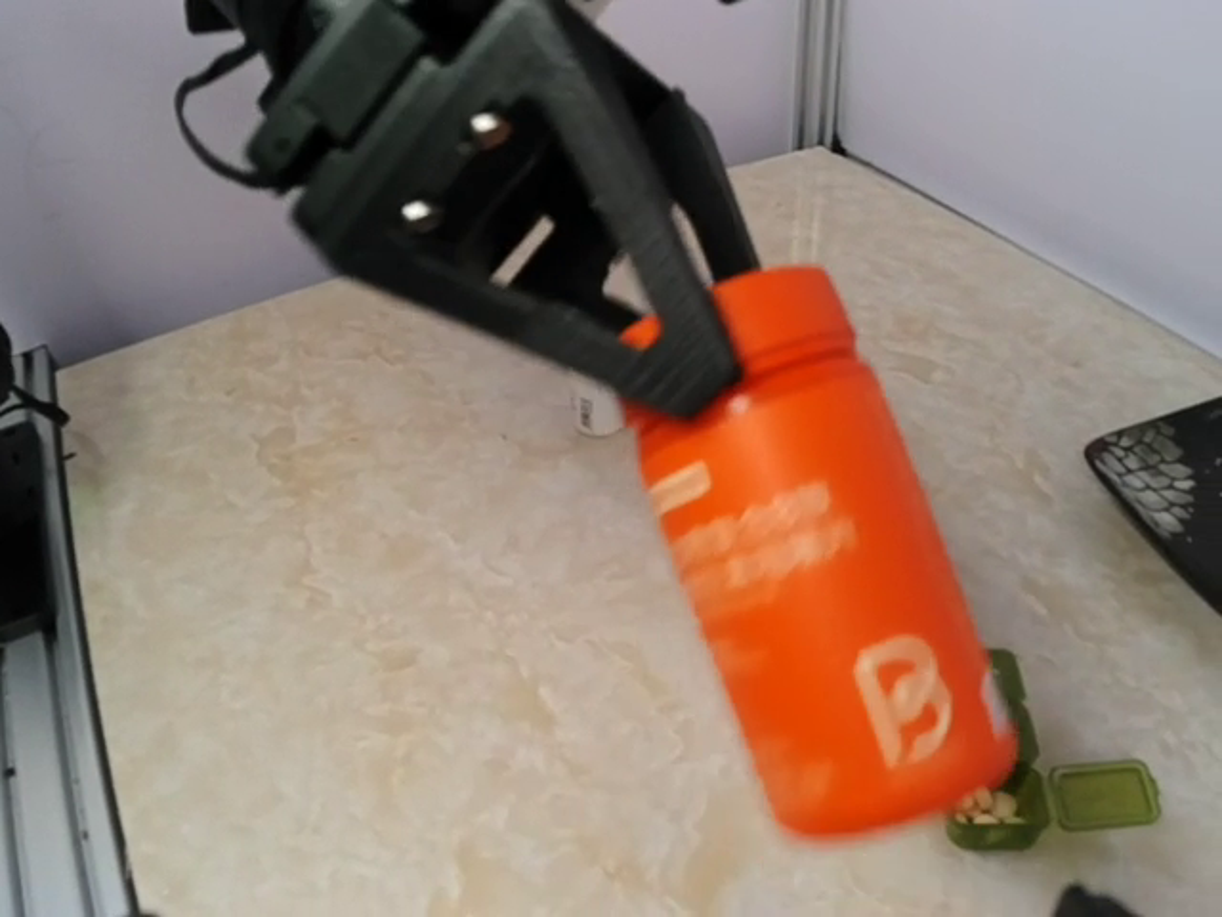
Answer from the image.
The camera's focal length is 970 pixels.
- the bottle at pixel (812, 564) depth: 16.8 centimetres
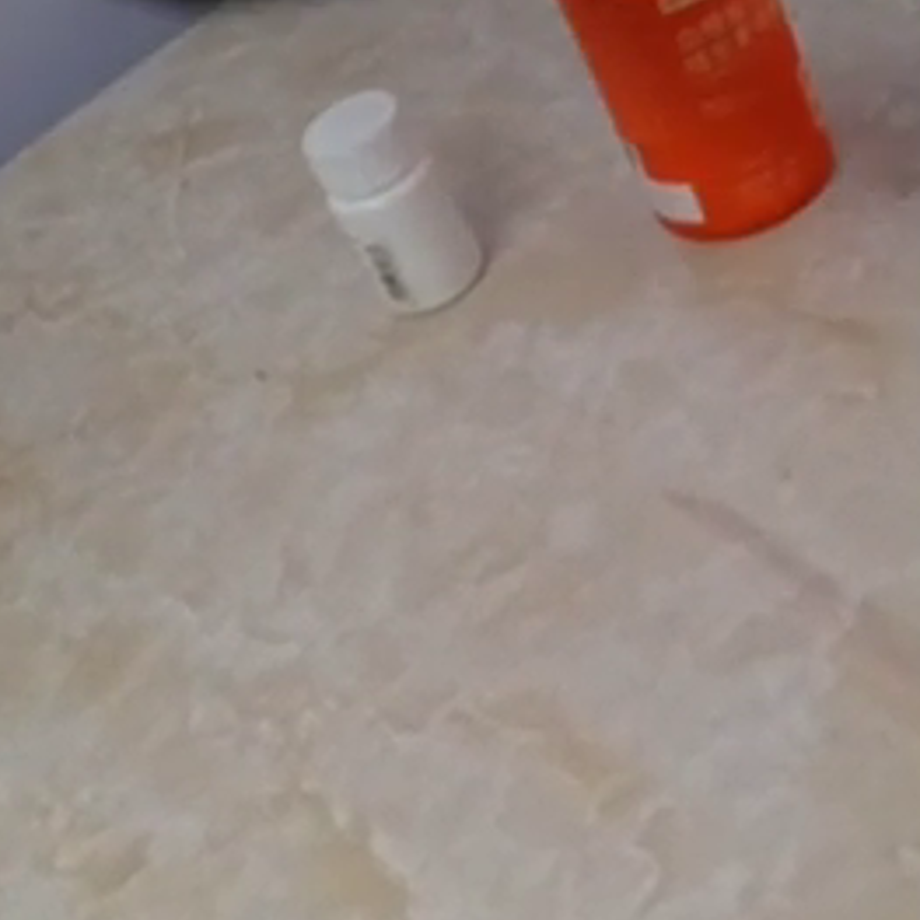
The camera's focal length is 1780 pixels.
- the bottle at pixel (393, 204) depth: 47.7 centimetres
